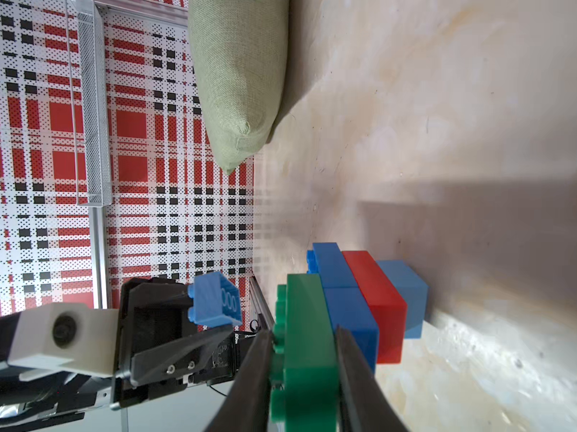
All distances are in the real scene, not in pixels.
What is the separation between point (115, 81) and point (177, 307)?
72.2cm

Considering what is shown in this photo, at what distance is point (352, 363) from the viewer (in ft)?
0.239

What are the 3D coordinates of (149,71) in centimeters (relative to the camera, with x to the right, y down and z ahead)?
(-39.6, -38.7, 70.9)

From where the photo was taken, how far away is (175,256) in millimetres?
779

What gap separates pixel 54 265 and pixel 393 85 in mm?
900

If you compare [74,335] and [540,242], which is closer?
[540,242]

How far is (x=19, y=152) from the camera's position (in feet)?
2.104

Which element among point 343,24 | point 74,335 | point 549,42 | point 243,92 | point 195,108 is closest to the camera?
point 549,42

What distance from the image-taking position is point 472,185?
0.111m

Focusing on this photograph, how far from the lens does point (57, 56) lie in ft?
2.107

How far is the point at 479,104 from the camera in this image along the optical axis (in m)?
0.107

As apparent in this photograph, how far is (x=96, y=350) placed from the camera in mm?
204

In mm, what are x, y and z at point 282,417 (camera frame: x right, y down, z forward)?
(-1, 55, 72)

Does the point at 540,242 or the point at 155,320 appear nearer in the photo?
the point at 540,242

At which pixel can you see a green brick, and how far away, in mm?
[308,336], 83 mm

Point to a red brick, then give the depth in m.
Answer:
[376,299], 0.111 m

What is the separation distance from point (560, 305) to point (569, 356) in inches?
0.65

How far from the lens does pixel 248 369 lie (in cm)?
7.3

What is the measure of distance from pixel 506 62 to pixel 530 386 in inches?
4.91
